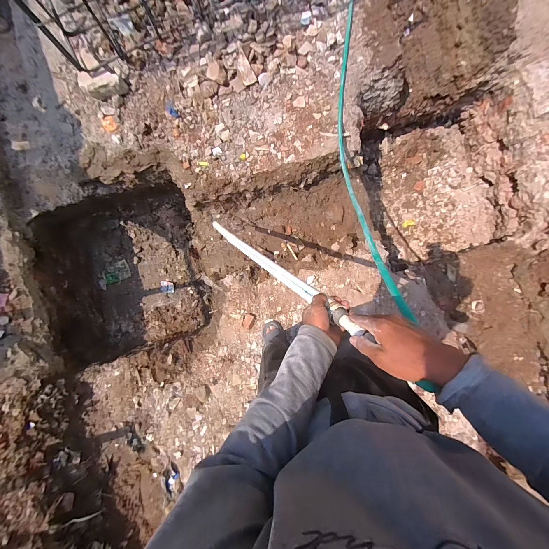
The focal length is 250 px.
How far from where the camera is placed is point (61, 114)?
1225mm

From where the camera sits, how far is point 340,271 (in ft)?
4.156

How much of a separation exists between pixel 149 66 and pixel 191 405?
5.258 ft

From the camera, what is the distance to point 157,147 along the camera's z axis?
4.155ft

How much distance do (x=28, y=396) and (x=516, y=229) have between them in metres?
2.825

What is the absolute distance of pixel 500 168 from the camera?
4.993 feet

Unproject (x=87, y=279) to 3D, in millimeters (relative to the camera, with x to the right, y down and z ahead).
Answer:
(-1240, 34, 1655)

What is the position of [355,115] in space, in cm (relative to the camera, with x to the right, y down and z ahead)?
(40.2, -79.3, 124.2)

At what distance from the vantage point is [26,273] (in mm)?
1289

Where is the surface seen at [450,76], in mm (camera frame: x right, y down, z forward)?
(946, -1061, 1339)

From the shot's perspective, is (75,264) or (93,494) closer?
(93,494)

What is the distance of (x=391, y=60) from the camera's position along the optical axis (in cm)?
117.3

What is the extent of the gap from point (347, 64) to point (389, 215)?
97.3 centimetres

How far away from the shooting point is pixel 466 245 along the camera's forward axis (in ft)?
5.658

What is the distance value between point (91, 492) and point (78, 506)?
0.060m

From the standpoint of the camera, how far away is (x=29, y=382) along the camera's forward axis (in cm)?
121.3

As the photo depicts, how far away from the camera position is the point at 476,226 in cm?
169.7

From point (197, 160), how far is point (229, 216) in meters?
0.326

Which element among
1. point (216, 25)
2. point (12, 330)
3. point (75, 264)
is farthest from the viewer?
point (75, 264)

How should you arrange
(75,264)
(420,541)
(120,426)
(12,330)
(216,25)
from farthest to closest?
1. (75,264)
2. (120,426)
3. (12,330)
4. (216,25)
5. (420,541)

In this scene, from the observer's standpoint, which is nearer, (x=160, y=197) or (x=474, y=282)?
(x=474, y=282)

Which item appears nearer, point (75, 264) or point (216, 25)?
point (216, 25)

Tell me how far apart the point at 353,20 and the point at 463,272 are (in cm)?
140.1
